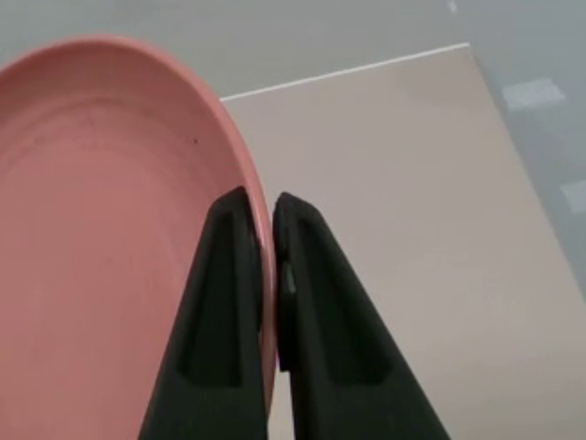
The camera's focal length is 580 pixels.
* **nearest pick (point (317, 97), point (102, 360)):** point (102, 360)
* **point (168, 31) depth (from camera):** 693 mm
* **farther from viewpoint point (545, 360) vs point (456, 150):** point (456, 150)
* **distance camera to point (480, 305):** 377 mm
